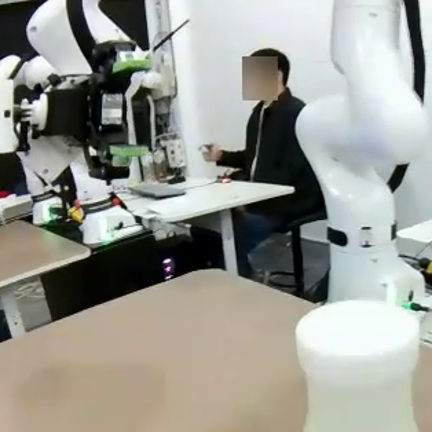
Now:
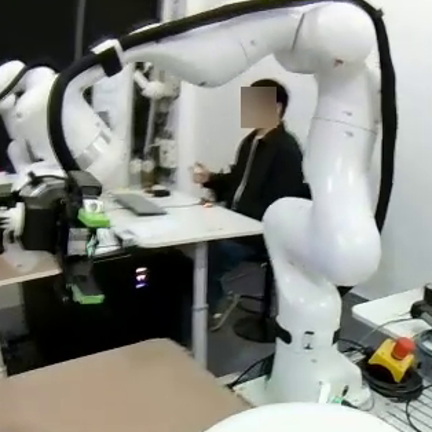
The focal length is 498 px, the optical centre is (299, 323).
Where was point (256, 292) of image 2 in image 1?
[287, 268]
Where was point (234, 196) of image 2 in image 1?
[251, 169]
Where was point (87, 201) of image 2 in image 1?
[122, 53]
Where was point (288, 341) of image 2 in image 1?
[343, 243]
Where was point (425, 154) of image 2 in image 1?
out of view
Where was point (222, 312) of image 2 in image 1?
hidden
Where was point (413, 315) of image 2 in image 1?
out of view
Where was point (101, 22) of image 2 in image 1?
hidden
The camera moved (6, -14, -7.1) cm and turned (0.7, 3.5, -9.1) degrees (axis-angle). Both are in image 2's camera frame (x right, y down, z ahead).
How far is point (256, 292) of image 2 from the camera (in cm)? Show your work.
Same point in image 1: (287, 268)
Lens distortion: small
Without the rotation = (287, 268) rotated by (-0.7, -3.5, 9.1) degrees = (265, 270)
Shift in y = 270 - 292 = -22 px
Pixels from centre = 270 - 323 = -53 px
Depth = (focal length * move down - pixels from centre * move ahead) / shift = (498 * (-14) - (-53) * (-7.1)) / (-22) = (-6972 - 376.3) / (-22) = -7348.3 / (-22) = 334.0 cm
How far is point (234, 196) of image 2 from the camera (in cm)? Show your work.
Same point in image 1: (251, 169)
Lens distortion: too large to triangulate
Depth ~ 257.7 cm
